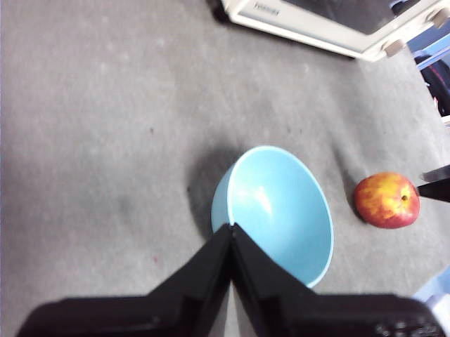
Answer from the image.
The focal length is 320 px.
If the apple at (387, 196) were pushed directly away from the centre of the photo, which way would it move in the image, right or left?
Right.
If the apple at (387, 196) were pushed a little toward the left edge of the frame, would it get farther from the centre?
No.
